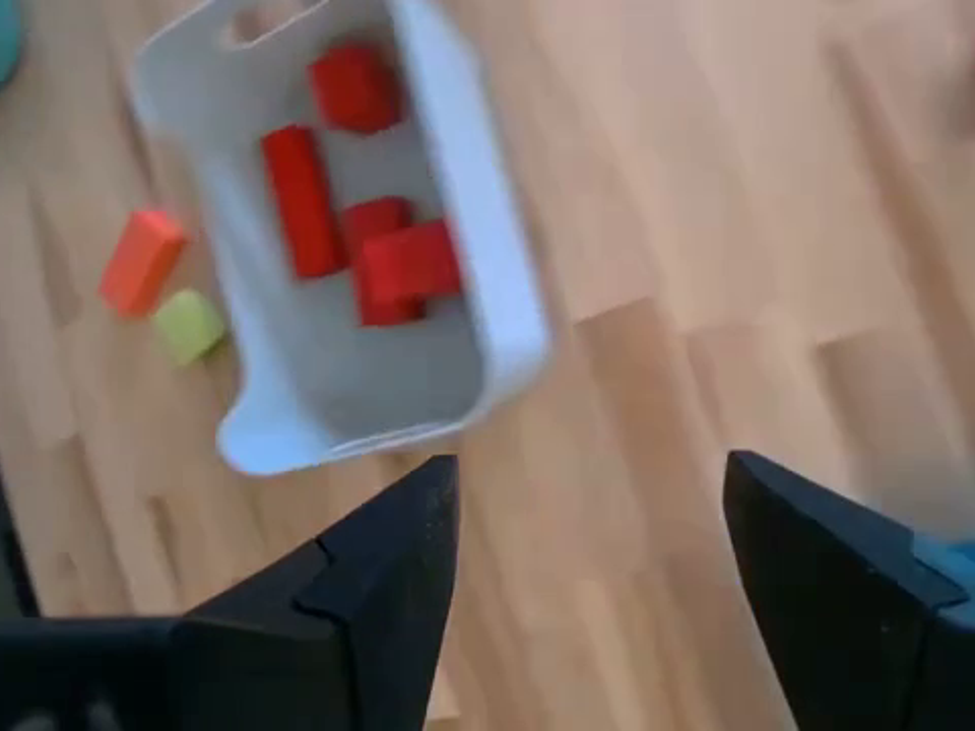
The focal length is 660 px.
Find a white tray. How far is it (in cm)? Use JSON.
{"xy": [484, 305], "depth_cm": 25.6}
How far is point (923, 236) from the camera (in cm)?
25.4
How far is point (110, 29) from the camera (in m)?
0.396
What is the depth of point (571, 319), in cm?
30.7
